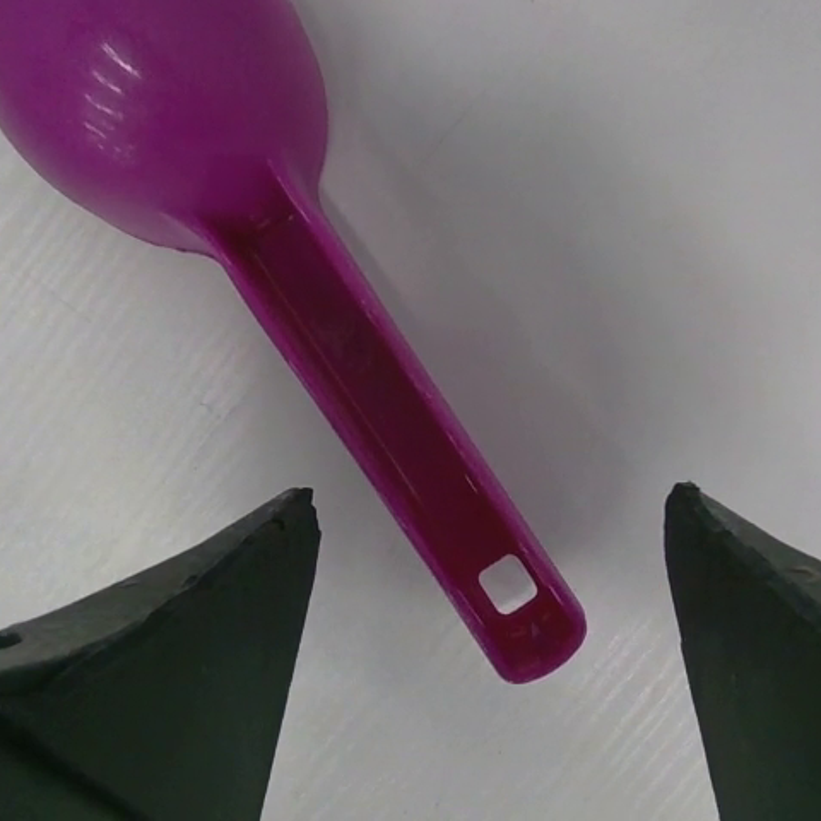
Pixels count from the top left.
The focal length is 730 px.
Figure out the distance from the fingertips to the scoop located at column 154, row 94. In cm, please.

9.2 centimetres

